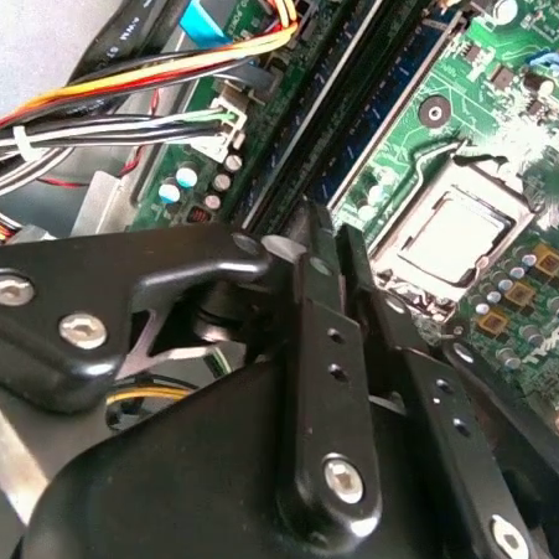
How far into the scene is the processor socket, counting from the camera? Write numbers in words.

twenty centimetres

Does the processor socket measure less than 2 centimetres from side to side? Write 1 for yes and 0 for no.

0

